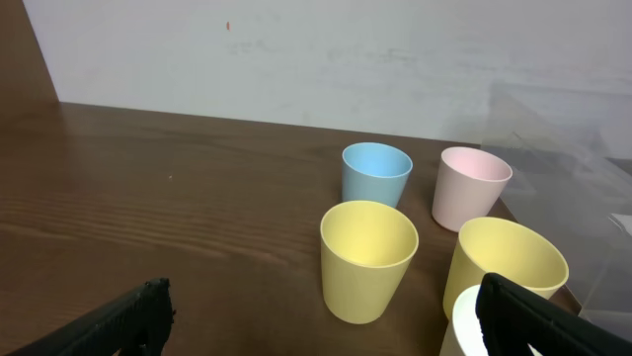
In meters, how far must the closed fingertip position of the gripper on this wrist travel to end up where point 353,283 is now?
0.15

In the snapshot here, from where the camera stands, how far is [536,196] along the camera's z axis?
0.37 m

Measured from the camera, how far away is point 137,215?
1.191 feet

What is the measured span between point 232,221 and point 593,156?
0.37 metres

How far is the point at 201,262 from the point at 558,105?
0.54 m

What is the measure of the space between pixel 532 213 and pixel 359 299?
264mm

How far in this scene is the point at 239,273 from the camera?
30.6 cm

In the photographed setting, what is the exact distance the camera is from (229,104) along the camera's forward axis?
0.59 metres

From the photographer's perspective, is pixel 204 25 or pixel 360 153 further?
pixel 204 25

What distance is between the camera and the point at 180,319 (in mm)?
260

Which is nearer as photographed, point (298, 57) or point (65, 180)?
point (65, 180)

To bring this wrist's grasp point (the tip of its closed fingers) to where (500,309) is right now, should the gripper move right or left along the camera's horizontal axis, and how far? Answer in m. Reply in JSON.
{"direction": "right", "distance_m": 0.042}

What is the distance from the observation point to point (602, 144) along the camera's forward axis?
50.3 cm

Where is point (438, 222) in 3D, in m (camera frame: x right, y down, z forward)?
(0.148, 0.053, 0.391)

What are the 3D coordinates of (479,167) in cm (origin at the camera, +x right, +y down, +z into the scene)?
(19.2, -1.3, 37.9)

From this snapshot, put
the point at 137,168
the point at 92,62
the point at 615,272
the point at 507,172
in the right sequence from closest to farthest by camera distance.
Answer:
the point at 615,272, the point at 507,172, the point at 137,168, the point at 92,62

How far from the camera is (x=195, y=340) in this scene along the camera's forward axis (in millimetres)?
247

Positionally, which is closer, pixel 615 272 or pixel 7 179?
pixel 615 272

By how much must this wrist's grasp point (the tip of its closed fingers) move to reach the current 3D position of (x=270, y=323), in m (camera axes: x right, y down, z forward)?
(-0.038, 0.086, 0.169)

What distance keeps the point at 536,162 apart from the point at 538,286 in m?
0.18

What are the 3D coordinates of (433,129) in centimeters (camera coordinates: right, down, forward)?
(21.0, -9.0, 58.4)

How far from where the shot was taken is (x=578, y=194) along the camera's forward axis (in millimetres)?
300

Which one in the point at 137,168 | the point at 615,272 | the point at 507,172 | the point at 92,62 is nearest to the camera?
the point at 615,272

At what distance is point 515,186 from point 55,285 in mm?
509

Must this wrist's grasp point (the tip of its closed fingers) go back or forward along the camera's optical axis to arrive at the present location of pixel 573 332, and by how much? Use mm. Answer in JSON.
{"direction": "back", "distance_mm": 39}

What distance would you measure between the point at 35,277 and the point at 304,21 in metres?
0.46

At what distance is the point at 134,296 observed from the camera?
78mm
